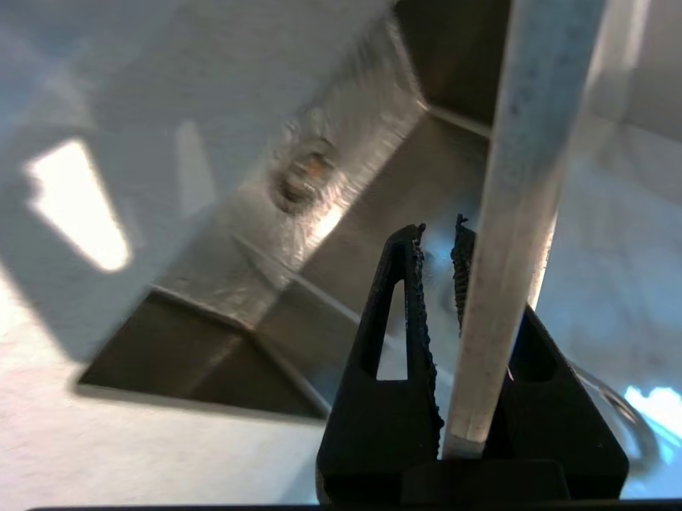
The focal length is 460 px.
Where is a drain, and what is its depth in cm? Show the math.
Pixel: (304, 176)
Edge pixels: (279, 208), (332, 146)
Size in the image = √((332 − 279)² + (208 − 146)²) = 82 px
Actual size ≈ 12.0 cm
Depth = focal length × actual size / size in the image = 460 × 12.0 / 82 = 67.3 cm
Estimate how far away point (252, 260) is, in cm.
65.0
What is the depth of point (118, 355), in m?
0.37
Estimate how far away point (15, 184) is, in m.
0.20
